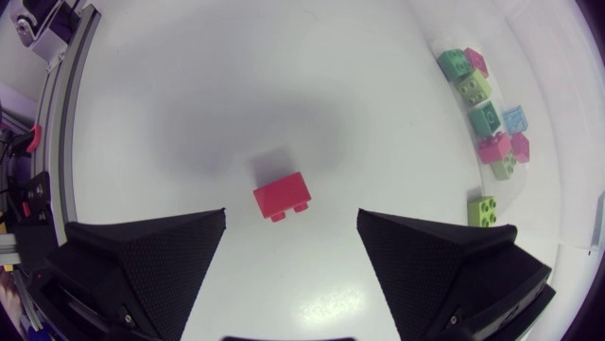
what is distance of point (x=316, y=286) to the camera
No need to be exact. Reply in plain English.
The range from the camera to point (x=316, y=286) is 6 inches.
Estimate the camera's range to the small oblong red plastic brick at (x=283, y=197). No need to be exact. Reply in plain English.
In camera coordinates, the small oblong red plastic brick at (x=283, y=197) has a depth of 5 inches.
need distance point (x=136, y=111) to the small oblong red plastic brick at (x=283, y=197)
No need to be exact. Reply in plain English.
The distance of point (x=136, y=111) from the small oblong red plastic brick at (x=283, y=197) is about 7 inches.
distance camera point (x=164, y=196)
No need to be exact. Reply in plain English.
The distance from the camera to point (x=164, y=196) comes out to 6 inches.
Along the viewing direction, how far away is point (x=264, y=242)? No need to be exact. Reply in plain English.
In camera coordinates, point (x=264, y=242) has a depth of 6 inches.
